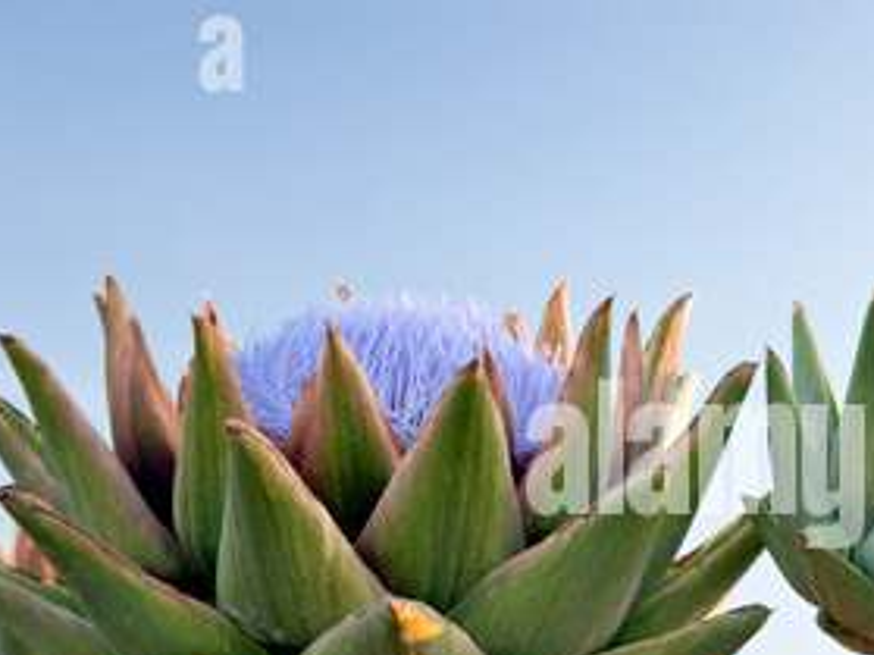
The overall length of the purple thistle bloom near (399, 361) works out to 7.3 cm.
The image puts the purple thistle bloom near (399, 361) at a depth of 50.7 cm.
